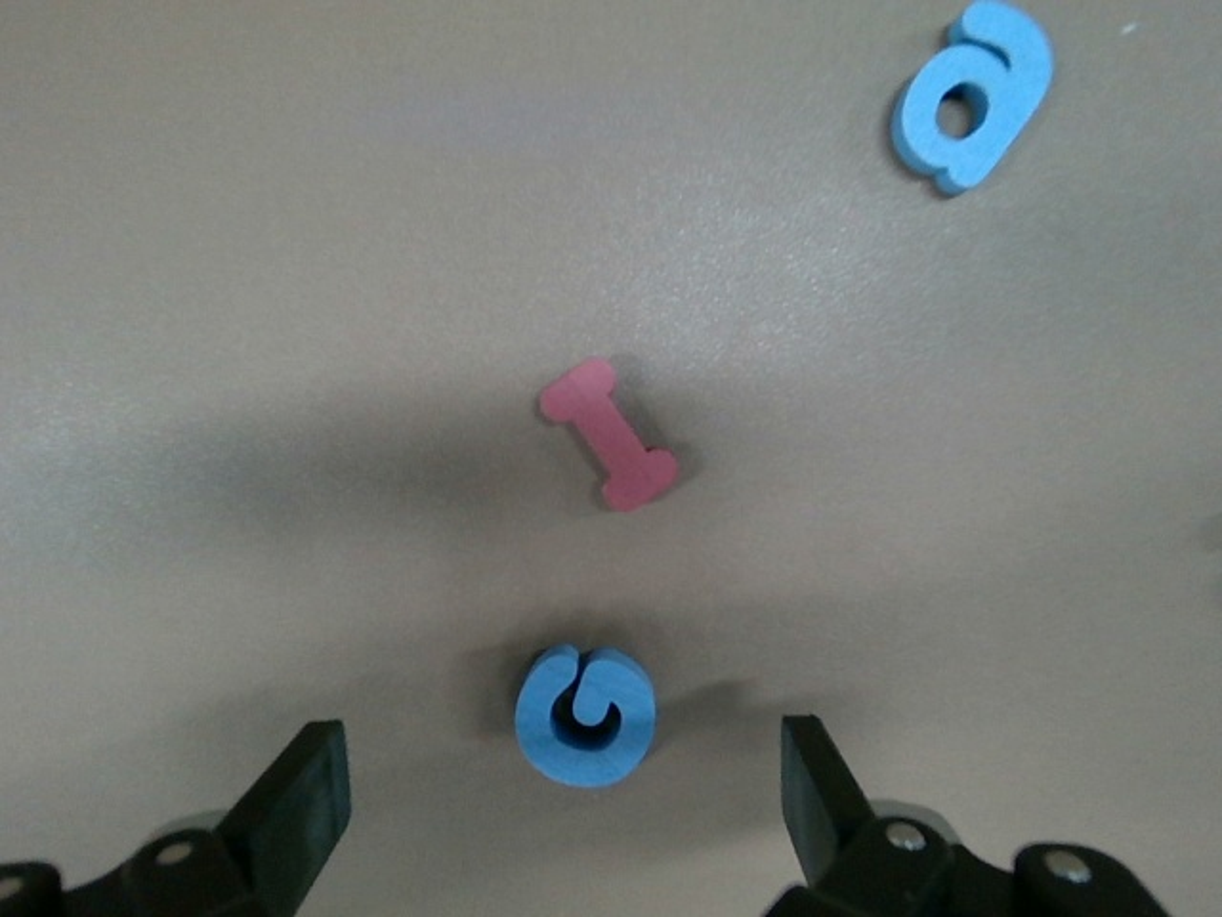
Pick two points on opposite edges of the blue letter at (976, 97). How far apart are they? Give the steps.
Real span ≈ 2.3 cm
Edge pixels: (927, 62), (1020, 129)
Span in pixels = √((1020 - 927)² + (129 - 62)²) = 115 px
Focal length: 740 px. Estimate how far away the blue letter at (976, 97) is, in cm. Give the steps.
Distance from the camera = focal length × real span / span in pixels = 740 × 2.3 / 115 = 14.8 cm
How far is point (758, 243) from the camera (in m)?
0.159
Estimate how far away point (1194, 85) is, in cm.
15.3
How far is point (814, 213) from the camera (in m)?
0.157
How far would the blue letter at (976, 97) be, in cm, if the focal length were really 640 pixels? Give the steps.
Distance from the camera = focal length × real span / span in pixels = 640 × 2.3 / 115 = 12.8 cm
